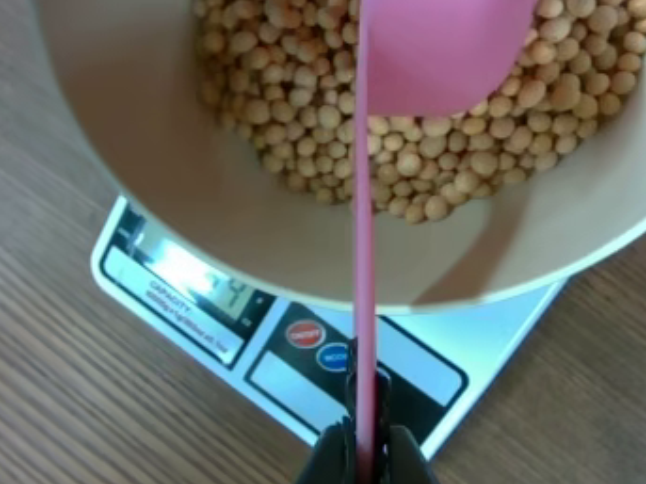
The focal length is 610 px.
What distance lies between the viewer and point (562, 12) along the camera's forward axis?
0.512ft

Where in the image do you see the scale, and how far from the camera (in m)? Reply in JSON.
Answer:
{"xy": [319, 347], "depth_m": 0.223}

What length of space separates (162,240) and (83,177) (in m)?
0.05

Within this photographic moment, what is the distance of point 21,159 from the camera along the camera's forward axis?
26.9 centimetres

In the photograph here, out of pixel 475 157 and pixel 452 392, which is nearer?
pixel 475 157

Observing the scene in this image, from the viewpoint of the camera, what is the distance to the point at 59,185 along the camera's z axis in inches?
10.45

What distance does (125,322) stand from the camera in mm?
264

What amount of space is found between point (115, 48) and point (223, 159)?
40 millimetres

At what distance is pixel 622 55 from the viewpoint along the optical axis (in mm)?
157

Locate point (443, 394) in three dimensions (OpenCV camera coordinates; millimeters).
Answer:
(42, 53, 210)

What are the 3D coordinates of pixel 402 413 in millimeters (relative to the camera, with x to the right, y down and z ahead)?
(29, 61, 217)

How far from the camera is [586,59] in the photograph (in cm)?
15.8

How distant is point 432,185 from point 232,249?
64 mm

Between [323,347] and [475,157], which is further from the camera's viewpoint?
[323,347]

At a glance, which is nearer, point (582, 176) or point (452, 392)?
point (582, 176)

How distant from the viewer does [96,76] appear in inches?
6.04

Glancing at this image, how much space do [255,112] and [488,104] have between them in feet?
0.22

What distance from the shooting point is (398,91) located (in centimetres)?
11.3
